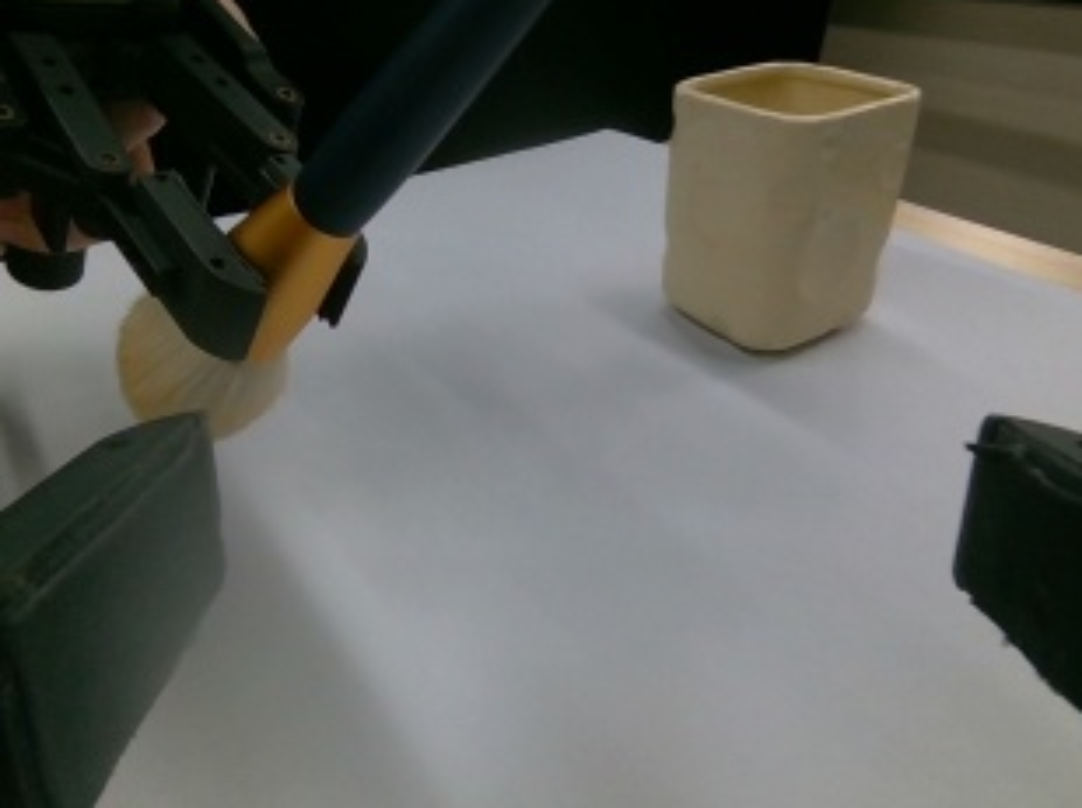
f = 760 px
Input: Pushing the cup from its right side in the image, would it travel toward the middle or the edge of the photo?
Output: the middle
Input: Which side, right or left, should the arm veer to deliberately nudge the cup?
Output: right
